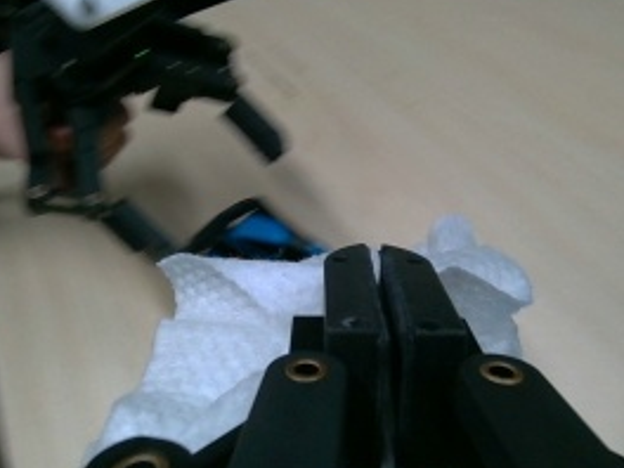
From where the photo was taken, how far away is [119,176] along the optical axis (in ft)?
1.28

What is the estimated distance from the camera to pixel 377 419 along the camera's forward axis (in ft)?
0.24

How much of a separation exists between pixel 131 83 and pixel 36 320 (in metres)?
0.15

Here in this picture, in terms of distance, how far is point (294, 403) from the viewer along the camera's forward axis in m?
0.06

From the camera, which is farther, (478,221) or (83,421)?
(478,221)

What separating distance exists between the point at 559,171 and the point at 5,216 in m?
0.39

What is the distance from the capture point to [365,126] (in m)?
0.39

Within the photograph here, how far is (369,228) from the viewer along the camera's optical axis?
1.068 feet

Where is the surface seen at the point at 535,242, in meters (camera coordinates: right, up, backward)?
(0.133, -0.005, -0.302)

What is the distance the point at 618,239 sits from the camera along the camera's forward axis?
296 millimetres

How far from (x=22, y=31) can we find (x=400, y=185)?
228 mm

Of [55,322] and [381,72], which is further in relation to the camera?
[381,72]

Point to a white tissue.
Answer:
(232,308)

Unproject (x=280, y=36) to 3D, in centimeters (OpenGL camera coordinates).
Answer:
(-3.0, 18.9, -49.7)

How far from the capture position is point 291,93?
43.3cm

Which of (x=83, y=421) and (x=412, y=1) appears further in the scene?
(x=412, y=1)

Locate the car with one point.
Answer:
[263, 232]

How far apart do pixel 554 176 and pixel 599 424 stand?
0.17 meters

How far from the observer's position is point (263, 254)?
29.0 centimetres
